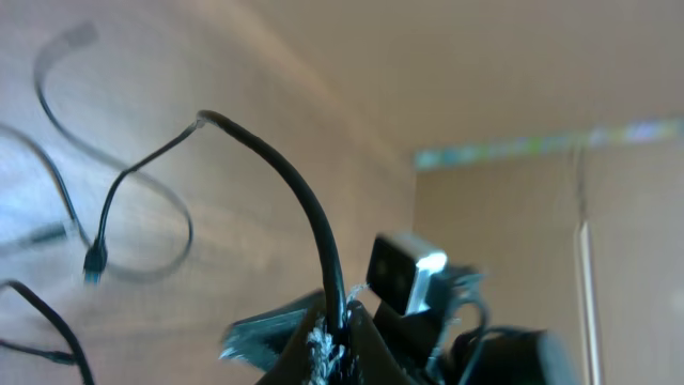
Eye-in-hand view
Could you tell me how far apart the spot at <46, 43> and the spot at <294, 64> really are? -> The Euclidean distance from the spot at <46, 43> to the spot at <294, 64> measures 16.1 inches.
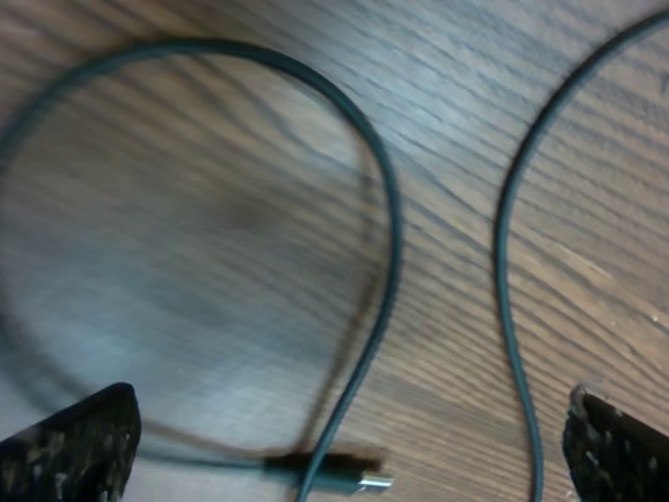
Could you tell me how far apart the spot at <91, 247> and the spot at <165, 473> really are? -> The Euclidean distance from the spot at <91, 247> to the spot at <165, 473> measures 3.6 inches.
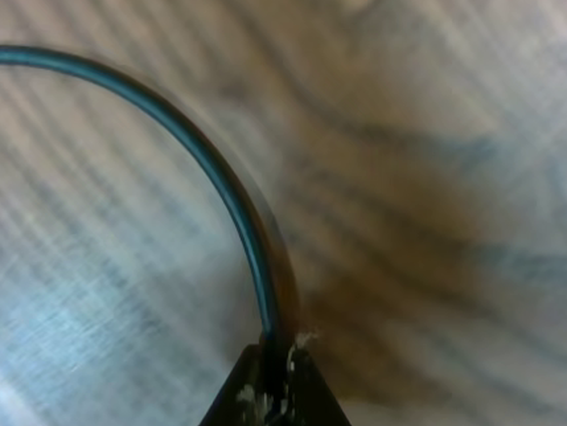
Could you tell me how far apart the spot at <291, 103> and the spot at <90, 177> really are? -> The Euclidean distance from the spot at <291, 103> to the spot at <90, 177> measures 1.9 inches.
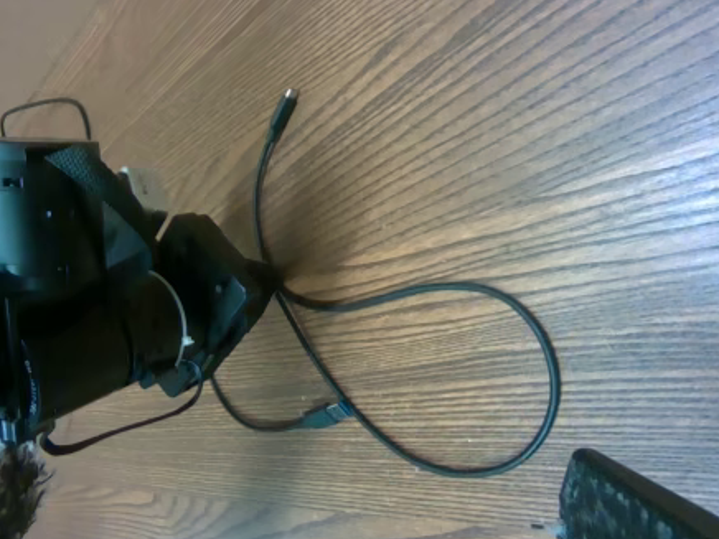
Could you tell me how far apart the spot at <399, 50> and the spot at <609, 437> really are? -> The Euclidean distance from the spot at <399, 50> to the spot at <609, 437> measures 9.4 inches.
